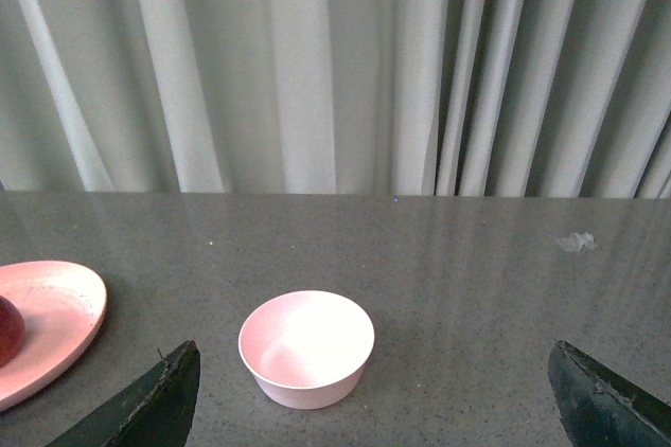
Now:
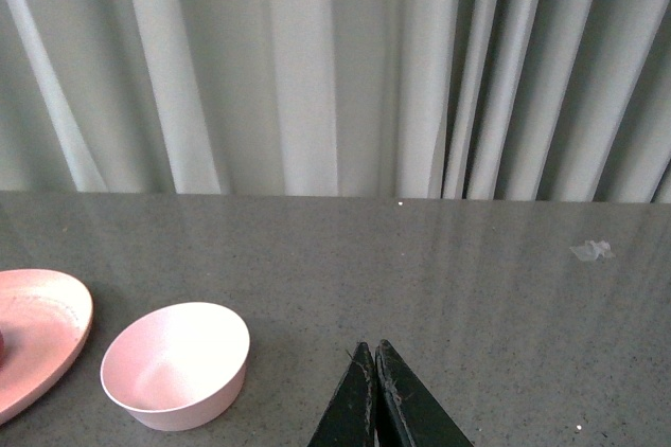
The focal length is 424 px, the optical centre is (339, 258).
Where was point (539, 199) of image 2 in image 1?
[527, 195]
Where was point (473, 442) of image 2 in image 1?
[461, 411]
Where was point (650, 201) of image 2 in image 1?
[633, 196]
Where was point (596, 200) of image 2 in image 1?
[581, 196]
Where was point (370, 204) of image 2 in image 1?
[366, 202]
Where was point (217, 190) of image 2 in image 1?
[220, 188]
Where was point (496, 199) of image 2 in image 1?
[487, 196]
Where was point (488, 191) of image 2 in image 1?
[478, 188]
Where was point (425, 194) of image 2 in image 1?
[419, 191]
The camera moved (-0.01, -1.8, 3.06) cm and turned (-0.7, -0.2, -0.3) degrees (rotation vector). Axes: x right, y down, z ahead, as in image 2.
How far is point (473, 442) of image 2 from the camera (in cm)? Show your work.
Same point in image 1: (461, 411)
Lens distortion: small
Without the rotation = (461, 411) rotated by (0.7, 0.2, 0.3) degrees = (461, 406)
Parallax in y = 406 − 442 = -36 px
Pixels from centre = 406 − 258 = 148 px
Depth = (focal length × move down − pixels from centre × move ahead) / parallax = (424 × (-1.8) − 148 × 3.06) / (-36) = (-763.2 − 452.88) / (-36) = -1216.08 / (-36) = 33.8 cm
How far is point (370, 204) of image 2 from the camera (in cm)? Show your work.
Same point in image 1: (366, 202)
Lens distortion: small
Without the rotation = (366, 202) rotated by (0.7, 0.2, 0.3) degrees = (368, 197)
Parallax in y = 197 − 204 = -7 px, too small to triangulate
Depth by eye ≈ 70.1 cm
